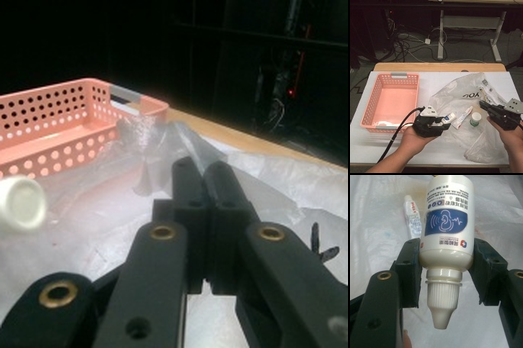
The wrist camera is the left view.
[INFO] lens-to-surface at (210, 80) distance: 1.57 m
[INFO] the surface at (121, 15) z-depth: 1.33 m
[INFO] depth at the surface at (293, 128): 1.99 m
